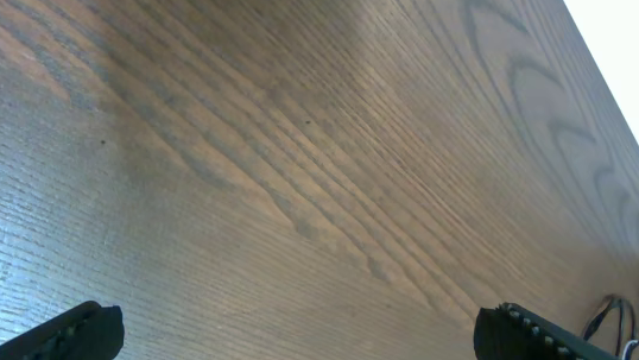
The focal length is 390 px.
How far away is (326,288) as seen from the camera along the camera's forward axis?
0.998 ft

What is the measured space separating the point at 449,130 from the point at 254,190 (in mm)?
195

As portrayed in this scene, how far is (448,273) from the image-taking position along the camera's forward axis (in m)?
0.384

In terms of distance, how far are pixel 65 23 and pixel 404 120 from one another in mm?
242

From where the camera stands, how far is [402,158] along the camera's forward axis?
1.078 ft

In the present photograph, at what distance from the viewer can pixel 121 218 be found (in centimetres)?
21.6

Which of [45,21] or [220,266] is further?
[220,266]

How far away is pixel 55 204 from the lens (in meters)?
0.197

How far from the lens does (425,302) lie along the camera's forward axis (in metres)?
0.373

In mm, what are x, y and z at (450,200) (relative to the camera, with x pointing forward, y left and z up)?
(371, -124, -19)

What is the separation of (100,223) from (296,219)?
5.02 inches

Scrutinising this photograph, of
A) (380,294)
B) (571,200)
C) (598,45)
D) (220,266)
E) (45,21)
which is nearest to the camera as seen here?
(45,21)

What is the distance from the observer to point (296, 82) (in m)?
0.265

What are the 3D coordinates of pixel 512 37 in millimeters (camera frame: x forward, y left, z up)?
(386, -187, 139)

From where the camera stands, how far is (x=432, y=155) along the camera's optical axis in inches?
13.73

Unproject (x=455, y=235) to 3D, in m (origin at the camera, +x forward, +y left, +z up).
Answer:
(0.382, -0.132, -0.055)

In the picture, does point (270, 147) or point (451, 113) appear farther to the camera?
point (451, 113)

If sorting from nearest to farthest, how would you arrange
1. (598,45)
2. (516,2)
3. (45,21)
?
(45,21) → (516,2) → (598,45)

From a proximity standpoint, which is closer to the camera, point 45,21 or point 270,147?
point 45,21

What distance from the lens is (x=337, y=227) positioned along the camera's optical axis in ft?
0.990

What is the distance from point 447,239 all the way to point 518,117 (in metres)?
0.152

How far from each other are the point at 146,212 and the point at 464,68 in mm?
293
